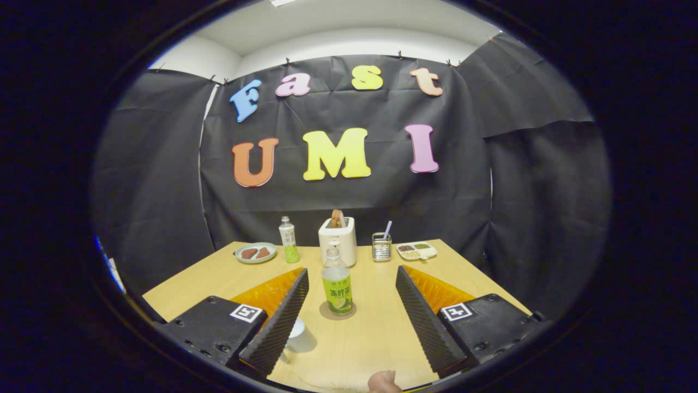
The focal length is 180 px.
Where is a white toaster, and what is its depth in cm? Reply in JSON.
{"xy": [338, 237], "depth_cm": 56.5}
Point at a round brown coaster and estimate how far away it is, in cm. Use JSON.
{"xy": [326, 311], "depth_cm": 34.0}
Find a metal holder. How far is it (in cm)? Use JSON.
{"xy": [381, 245], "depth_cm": 61.1}
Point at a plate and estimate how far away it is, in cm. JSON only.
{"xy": [256, 253], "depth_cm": 62.8}
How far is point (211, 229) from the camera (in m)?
0.84
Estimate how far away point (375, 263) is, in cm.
59.5
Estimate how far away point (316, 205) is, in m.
0.84
